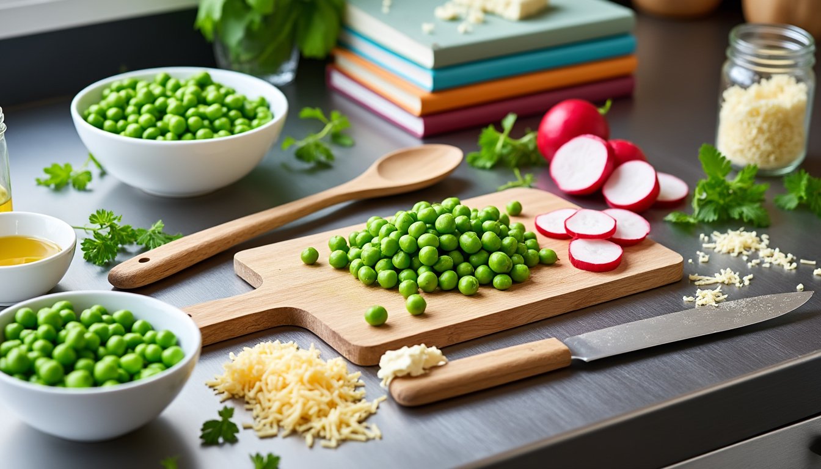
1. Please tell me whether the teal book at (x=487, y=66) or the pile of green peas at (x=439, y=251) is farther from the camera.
teal book
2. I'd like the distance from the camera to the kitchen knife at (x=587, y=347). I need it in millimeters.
910
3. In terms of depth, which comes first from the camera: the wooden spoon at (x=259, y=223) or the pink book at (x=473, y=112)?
wooden spoon
